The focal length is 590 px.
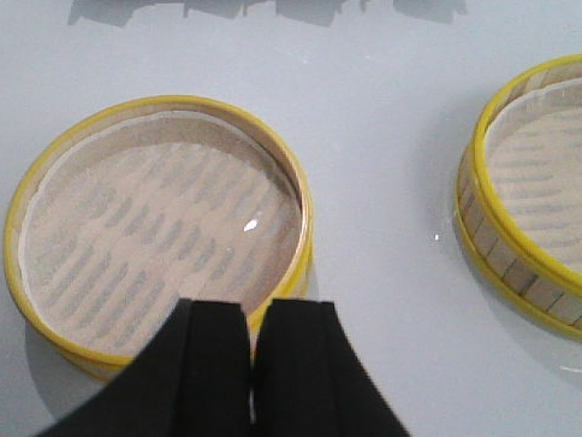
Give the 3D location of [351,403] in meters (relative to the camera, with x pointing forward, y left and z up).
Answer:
(0.085, -0.009, -0.026)

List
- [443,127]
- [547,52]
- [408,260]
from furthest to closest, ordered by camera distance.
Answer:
[547,52]
[443,127]
[408,260]

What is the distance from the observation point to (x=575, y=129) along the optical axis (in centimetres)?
48.6

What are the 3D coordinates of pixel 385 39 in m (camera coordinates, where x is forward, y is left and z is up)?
(0.588, -0.093, 0.177)

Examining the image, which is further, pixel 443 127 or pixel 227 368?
pixel 443 127

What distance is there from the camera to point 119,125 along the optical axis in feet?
1.569

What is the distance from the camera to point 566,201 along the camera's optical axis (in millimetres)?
453

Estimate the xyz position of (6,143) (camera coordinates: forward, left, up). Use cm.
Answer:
(52.9, 26.1, 6.9)

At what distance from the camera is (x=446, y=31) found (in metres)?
0.590

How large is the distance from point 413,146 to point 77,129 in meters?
0.282

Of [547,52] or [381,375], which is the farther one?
[547,52]

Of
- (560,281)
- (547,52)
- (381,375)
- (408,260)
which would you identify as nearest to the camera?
(560,281)

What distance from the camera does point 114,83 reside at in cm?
56.5

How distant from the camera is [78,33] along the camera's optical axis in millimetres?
600

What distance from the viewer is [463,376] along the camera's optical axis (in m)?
0.420

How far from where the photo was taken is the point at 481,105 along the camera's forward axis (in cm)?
54.3

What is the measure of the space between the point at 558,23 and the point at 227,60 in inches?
12.73

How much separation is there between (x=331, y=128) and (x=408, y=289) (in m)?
0.166

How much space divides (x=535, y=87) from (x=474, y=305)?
18.3cm

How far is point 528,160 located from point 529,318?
0.122m

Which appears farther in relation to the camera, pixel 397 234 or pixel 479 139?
pixel 397 234

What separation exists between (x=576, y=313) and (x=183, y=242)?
279 mm

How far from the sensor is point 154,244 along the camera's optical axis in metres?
0.453
